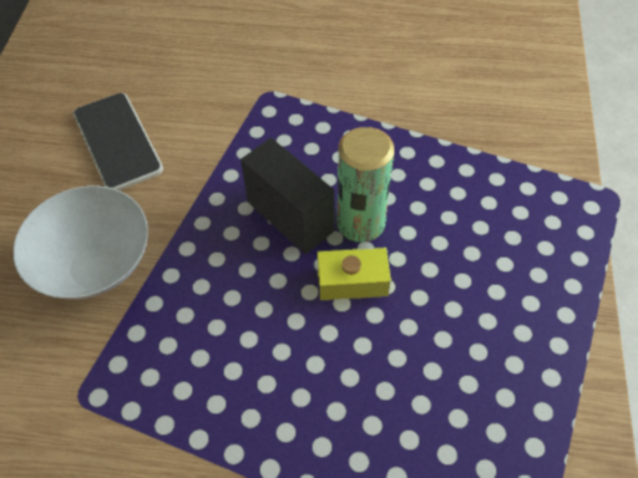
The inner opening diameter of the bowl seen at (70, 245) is 13.2 cm.
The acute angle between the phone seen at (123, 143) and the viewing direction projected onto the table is 26 deg.
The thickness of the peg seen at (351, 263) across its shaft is 1.9 cm.
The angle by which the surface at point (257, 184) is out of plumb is 0 deg.
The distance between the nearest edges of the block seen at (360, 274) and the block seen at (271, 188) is 2.1 cm.
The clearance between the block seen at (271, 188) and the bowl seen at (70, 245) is 11.2 cm.
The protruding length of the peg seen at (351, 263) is 0.6 cm.
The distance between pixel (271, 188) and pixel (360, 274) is 12.7 cm.
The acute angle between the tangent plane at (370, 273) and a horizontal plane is 0 deg.
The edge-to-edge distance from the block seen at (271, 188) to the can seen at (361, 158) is 0.5 cm.
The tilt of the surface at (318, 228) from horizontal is 90 deg.
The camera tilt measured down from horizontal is 57 deg.
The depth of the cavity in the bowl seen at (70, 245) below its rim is 5.2 cm.
